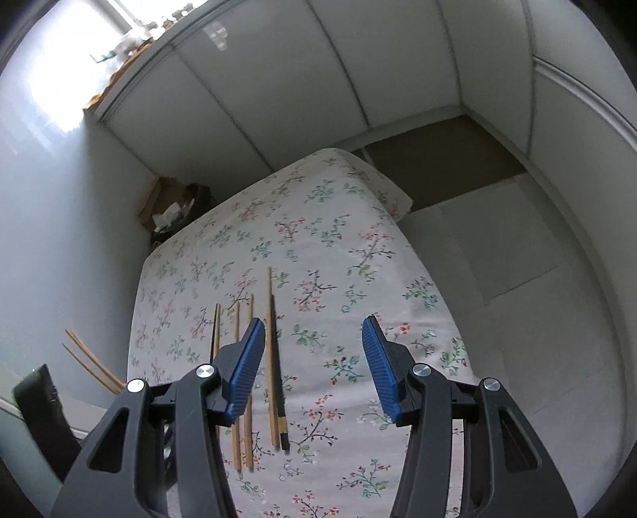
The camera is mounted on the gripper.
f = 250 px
Question: how far is it the spot at (483,328) to the spot at (294,373)
Use cm. A rough figure will do.
Answer: 45

Question: Does the spot at (121,314) lie farther from the camera than the spot at (294,373)?
Answer: Yes

Question: Give me the depth of the spot at (483,328). Use cm. A rough figure will do.
Answer: 45

Question: is the spot at (221,183) further away than 200 cm from cam
Answer: No

Question: Please report the distance between the lens and the spot at (248,231). Use cm. A rough figure will do.
Answer: 41

Question: I'd like the distance from the camera to the spot at (143,353). Use cm. A rough figure will do.
Answer: 40

